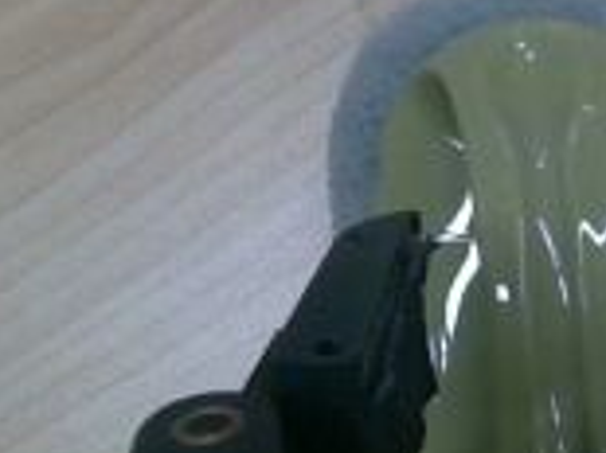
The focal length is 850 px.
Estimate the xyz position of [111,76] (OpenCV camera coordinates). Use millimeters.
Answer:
(-40, -33, 200)

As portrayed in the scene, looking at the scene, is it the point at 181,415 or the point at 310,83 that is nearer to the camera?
the point at 181,415

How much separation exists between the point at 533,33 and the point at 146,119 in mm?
91

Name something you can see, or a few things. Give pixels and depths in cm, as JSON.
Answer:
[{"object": "scrubber", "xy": [564, 349], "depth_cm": 13.3}]

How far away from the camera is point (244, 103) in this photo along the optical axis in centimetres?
19.2

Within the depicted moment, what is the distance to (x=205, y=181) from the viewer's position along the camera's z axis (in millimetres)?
193

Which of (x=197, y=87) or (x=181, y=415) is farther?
(x=197, y=87)

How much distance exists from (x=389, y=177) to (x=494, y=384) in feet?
0.135

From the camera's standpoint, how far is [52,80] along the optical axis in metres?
0.204

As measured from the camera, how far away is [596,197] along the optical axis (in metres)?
0.133

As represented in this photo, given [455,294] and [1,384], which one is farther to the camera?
[1,384]

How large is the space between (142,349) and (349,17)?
0.084 metres

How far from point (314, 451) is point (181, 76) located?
5.23 inches

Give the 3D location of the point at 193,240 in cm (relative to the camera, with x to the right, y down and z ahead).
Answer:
(-2.2, 0.3, 19.2)

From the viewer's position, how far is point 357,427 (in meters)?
0.075

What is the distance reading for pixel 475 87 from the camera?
0.465ft

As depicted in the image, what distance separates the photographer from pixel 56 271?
0.653 ft

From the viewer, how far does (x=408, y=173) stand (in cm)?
14.9
